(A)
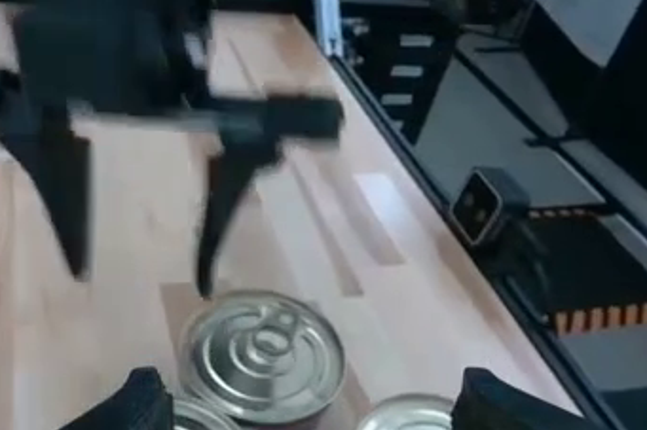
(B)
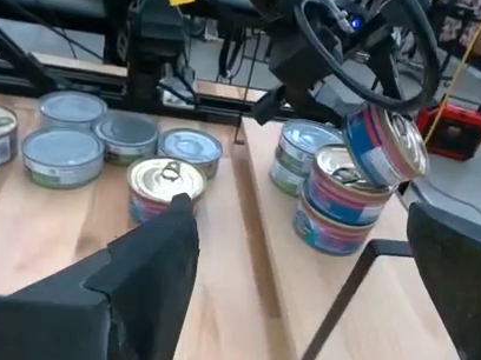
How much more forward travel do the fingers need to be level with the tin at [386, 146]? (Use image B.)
8 inches

